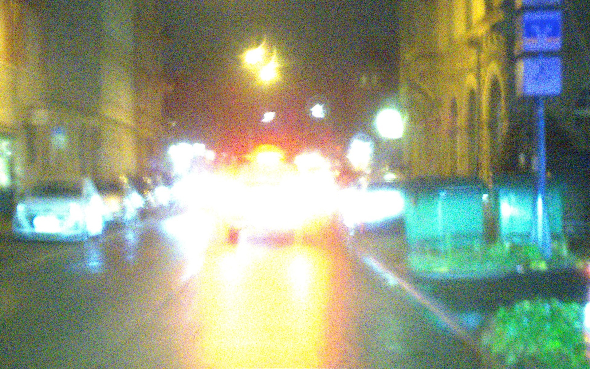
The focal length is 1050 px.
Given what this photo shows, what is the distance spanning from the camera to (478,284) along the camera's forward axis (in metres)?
15.3

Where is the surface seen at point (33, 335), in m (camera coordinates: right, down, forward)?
(-2.46, 1.46, 10.01)

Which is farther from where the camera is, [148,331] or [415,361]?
[148,331]

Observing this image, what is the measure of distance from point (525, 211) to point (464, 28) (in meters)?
17.4

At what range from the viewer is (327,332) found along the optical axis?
402 inches

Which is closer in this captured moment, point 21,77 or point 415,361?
point 415,361

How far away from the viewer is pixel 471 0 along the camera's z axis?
3190 centimetres

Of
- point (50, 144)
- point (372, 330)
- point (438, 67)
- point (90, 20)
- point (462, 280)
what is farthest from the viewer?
point (90, 20)

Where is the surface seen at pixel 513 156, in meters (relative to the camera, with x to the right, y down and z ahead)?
(5.32, -0.58, 25.41)

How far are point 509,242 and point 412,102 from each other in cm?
3086

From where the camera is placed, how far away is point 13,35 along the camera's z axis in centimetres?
3568

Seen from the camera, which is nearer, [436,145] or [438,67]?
[438,67]

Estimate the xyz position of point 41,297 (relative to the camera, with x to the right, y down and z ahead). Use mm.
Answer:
(-3189, 1475, 13358)

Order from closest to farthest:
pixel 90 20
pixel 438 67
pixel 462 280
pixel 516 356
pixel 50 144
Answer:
pixel 516 356
pixel 462 280
pixel 438 67
pixel 50 144
pixel 90 20

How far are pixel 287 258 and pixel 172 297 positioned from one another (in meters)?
6.52

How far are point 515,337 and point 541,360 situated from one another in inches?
20.4

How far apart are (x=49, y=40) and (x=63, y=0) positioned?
143 inches

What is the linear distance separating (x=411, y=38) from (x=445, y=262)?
1278 inches

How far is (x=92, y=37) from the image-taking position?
4979 cm

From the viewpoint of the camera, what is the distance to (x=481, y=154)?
104ft

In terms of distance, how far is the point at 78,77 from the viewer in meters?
46.3

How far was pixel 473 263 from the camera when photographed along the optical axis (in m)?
16.5

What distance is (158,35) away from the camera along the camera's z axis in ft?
248
